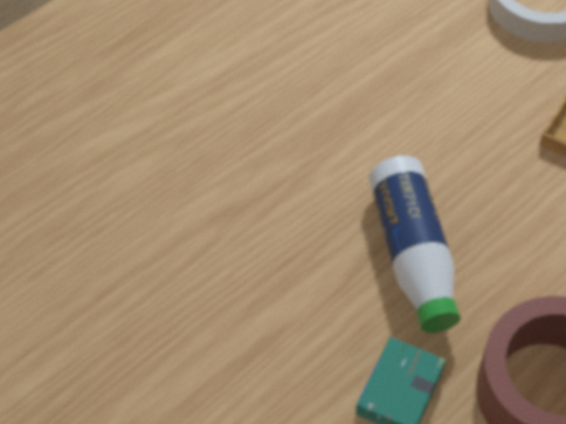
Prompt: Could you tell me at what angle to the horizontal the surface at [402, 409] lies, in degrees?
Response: 0

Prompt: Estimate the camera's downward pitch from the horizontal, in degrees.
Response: 56

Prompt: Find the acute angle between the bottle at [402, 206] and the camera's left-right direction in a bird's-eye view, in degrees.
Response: 80

